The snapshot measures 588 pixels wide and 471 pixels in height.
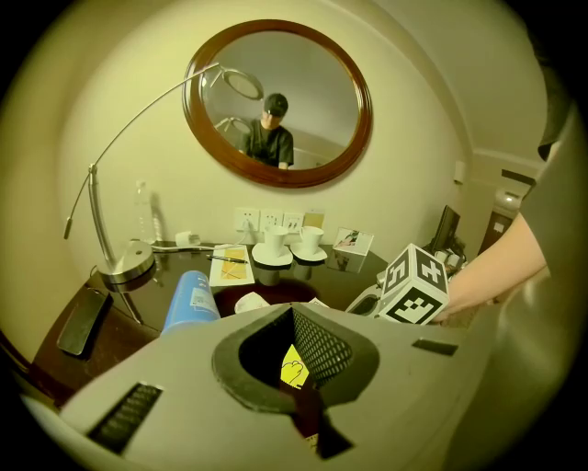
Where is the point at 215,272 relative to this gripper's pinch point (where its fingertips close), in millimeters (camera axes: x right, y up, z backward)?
(-212, -62, -234)

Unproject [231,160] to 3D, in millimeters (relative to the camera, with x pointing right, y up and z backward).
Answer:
(-196, 232, -411)

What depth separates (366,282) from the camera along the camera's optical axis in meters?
0.417

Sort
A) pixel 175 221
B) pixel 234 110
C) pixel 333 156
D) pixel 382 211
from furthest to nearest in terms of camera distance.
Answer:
pixel 382 211, pixel 333 156, pixel 175 221, pixel 234 110

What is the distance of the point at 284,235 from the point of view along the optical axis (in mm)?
428

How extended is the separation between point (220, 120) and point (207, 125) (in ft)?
0.156

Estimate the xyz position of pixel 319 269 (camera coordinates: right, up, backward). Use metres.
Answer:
(0.097, -0.133, -0.453)

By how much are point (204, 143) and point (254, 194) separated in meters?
0.245

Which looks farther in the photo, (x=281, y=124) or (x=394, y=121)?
(x=394, y=121)

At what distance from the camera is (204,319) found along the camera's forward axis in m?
0.143

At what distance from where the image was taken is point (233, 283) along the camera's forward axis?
1.061 ft

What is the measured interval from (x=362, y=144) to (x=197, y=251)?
801 mm

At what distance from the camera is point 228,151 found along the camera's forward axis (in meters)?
0.397

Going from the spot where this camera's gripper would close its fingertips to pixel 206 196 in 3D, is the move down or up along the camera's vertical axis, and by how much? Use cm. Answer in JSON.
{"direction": "up", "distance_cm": 17.4}

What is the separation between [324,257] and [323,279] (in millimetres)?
127

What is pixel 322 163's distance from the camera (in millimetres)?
522

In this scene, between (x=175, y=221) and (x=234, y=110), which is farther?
(x=175, y=221)

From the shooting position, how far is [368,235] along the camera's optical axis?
592 mm

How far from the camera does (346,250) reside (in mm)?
629

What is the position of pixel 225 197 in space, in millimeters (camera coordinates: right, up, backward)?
(-230, 119, -461)

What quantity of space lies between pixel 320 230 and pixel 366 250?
277 millimetres

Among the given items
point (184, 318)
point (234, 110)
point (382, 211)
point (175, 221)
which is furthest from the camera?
point (382, 211)

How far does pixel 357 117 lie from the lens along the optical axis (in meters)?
0.499

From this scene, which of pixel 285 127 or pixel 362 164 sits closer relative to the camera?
pixel 285 127

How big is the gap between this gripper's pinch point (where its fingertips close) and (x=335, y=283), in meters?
0.329

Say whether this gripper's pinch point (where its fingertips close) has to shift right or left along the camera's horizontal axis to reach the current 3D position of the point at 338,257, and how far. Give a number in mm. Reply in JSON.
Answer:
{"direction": "right", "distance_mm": 197}

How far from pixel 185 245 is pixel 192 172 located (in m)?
0.246
